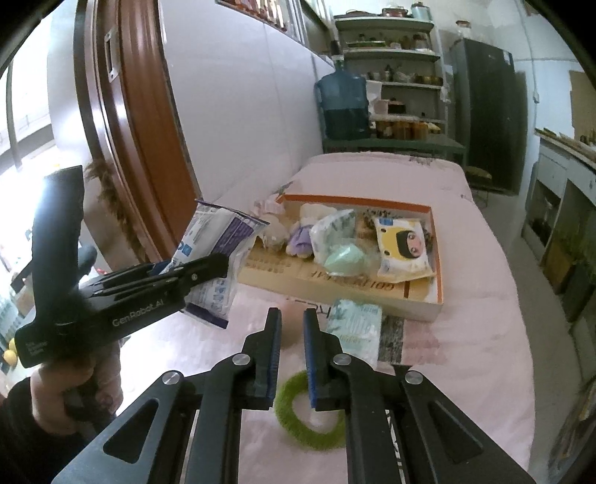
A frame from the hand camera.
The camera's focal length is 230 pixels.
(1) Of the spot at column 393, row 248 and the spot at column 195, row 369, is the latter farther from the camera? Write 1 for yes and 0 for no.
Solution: 0
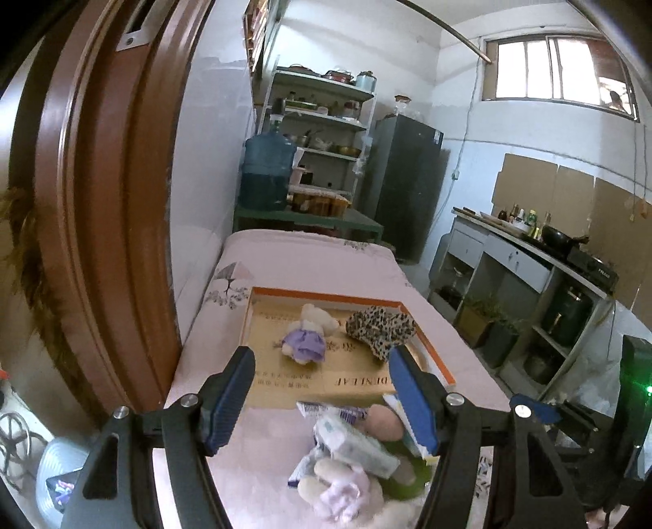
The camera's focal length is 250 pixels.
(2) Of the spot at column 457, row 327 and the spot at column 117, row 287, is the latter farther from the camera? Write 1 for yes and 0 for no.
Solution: 0
